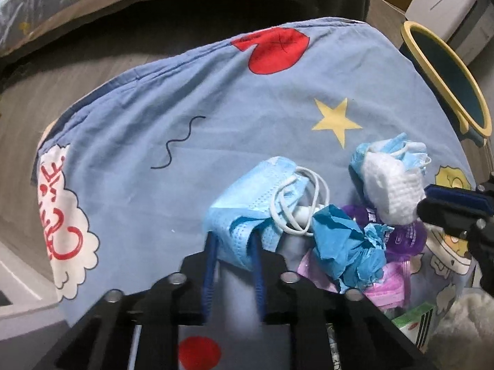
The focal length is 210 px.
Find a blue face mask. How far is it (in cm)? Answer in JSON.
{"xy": [241, 210], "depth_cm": 12.6}
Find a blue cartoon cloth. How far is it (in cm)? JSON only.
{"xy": [304, 92], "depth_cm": 18.1}
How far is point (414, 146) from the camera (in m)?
0.14
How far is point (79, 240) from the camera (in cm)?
14.4
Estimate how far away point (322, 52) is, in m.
0.19
